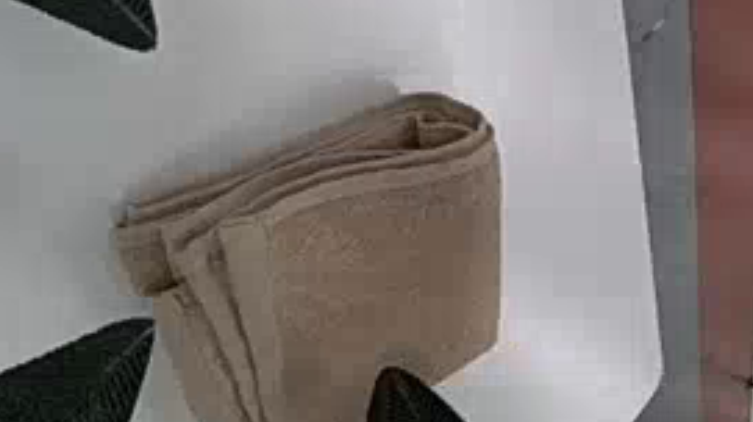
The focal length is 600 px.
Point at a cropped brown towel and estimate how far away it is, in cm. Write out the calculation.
Location: (315, 262)
Edges: (175, 363), (499, 216)
Size in pixels = sqrt((499 - 175)^2 + (363 - 216)^2) = 356 px
Real size ≈ 18.8 cm
Depth = focal length * real size / size in pixels = 600 * 18.8 / 356 = 31.7 cm
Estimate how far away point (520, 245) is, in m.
0.490
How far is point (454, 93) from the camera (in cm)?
38.3
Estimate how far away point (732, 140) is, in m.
2.940
